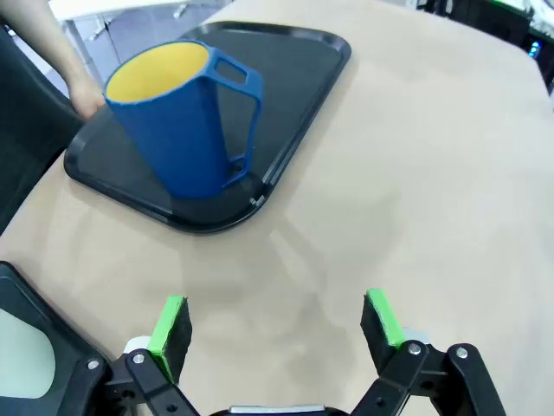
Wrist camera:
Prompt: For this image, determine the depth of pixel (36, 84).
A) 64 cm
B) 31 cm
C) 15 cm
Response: B

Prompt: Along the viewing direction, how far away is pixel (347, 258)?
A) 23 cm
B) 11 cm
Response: A

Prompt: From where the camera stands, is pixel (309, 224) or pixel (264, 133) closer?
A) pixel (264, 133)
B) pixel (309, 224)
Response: B

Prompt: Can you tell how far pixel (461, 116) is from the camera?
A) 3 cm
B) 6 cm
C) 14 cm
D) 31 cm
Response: D

